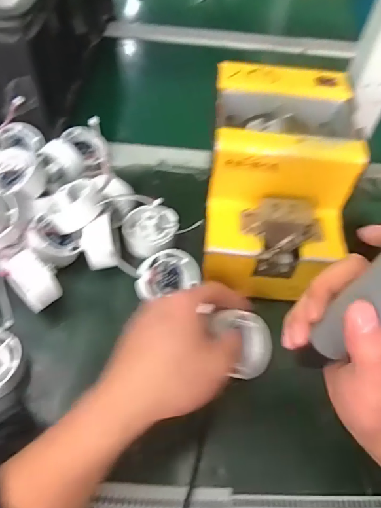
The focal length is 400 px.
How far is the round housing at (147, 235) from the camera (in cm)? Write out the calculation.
Endpoints: (121, 228), (178, 228)
Actual span ~ 6.1 cm
Span in the image = 178 - 121 = 57 px
Distance from the camera = focal length * actual span / span in the image = 400 * 6.1 / 57 = 42.8 cm
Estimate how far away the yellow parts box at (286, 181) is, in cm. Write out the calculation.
Endpoints: (286, 67), (286, 301)
Actual span ~ 22.1 cm
Span in the image = 301 - 67 = 234 px
Distance from the camera = focal length * actual span / span in the image = 400 * 22.1 / 234 = 37.8 cm
